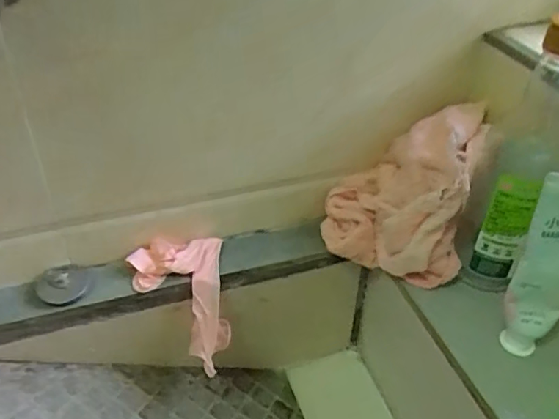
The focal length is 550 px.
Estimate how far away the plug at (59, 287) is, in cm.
48.1
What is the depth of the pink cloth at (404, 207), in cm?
50.4
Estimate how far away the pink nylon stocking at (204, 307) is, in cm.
51.1
